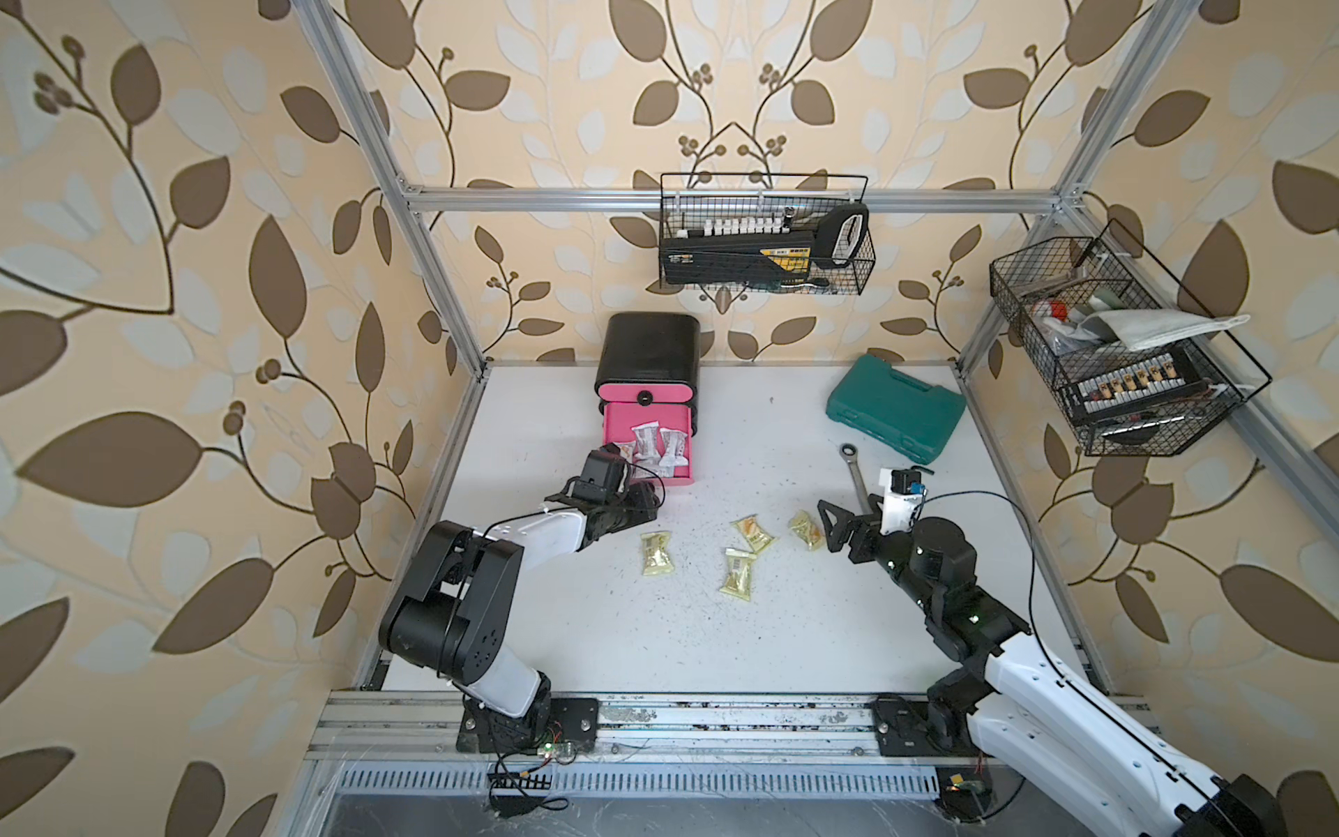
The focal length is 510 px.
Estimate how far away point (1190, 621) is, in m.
0.708
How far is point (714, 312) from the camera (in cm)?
115.4
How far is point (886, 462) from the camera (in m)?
1.051
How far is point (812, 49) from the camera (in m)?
0.771
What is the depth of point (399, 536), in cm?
97.4
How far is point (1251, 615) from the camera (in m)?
0.640
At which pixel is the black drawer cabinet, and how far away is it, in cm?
(656, 357), 101.3 cm
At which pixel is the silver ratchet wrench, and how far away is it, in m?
(848, 451), 1.064 m
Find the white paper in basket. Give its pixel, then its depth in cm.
(1145, 328), 63.8 cm
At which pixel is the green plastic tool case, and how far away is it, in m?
(916, 416), 1.092 m
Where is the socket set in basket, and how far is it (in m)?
(1174, 374), 0.659 m
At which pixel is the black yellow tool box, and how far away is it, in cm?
(761, 257), 84.0 cm
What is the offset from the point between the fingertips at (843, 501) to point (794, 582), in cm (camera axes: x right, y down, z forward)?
-5.9, 15.5, 8.8
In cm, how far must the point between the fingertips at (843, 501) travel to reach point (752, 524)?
19.8
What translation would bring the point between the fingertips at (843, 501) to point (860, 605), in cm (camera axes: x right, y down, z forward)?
4.7, 18.5, 6.1
